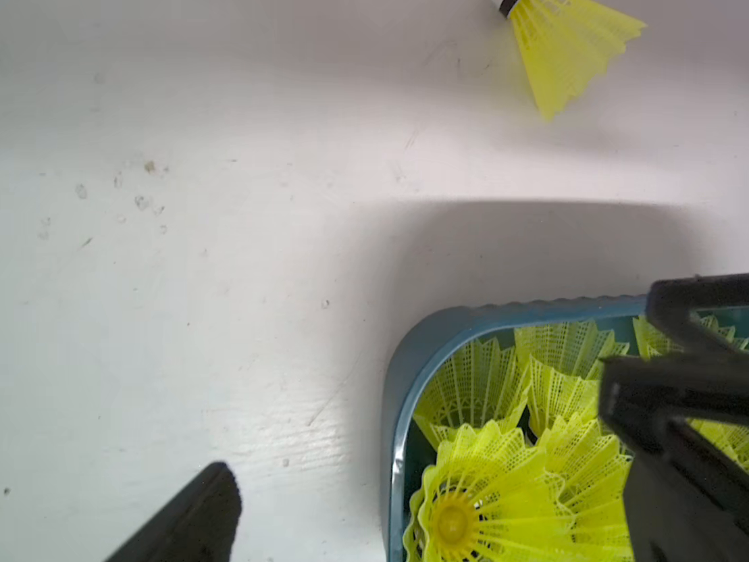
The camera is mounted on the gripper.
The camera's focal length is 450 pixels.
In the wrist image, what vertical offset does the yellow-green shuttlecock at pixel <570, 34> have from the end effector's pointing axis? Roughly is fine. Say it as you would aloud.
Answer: Up by six centimetres.
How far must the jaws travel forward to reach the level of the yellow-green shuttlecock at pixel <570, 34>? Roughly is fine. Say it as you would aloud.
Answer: Eighteen centimetres.
